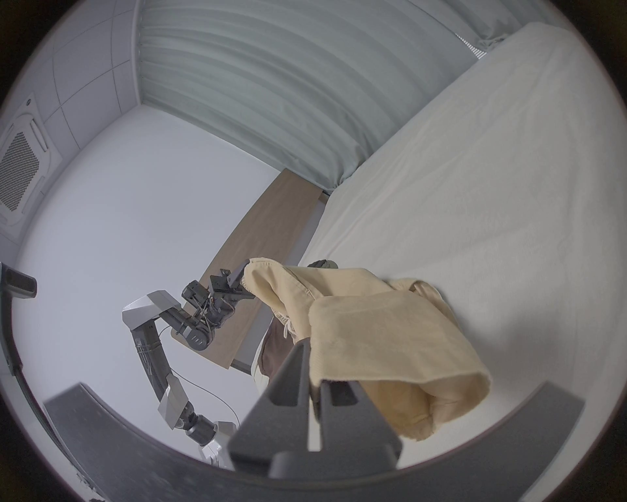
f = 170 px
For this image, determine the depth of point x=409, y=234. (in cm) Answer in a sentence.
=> In camera coordinates, point x=409, y=234 has a depth of 34.4 cm.
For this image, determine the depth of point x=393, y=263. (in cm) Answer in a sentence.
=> From where the picture was taken, point x=393, y=263 is about 34.7 cm away.
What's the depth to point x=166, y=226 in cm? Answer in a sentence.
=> The camera is separated from point x=166, y=226 by 92.5 cm.
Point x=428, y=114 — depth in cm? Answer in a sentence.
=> The distance between the lens and point x=428, y=114 is 53.8 cm.
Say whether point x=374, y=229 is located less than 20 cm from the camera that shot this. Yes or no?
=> No
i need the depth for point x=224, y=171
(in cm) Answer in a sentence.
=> Point x=224, y=171 lies at roughly 122.2 cm from the camera.
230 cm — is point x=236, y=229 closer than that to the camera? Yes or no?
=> Yes
